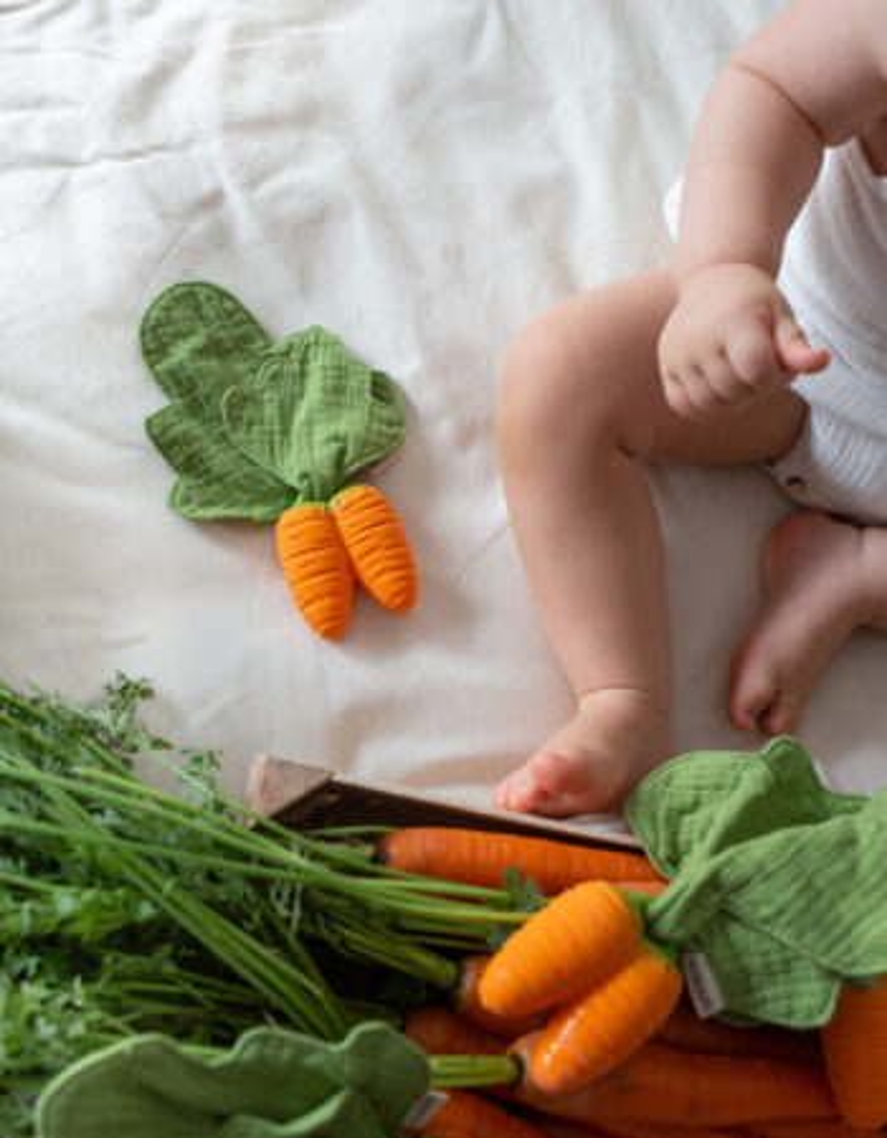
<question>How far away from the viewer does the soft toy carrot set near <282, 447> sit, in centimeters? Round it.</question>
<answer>84</answer>
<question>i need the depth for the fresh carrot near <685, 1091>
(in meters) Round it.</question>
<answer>0.68</answer>
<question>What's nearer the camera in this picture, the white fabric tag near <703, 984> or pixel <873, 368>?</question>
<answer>white fabric tag near <703, 984></answer>
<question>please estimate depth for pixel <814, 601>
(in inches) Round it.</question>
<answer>33</answer>
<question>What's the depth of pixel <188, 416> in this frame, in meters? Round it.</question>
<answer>0.84</answer>
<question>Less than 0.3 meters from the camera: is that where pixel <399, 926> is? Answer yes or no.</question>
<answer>no</answer>
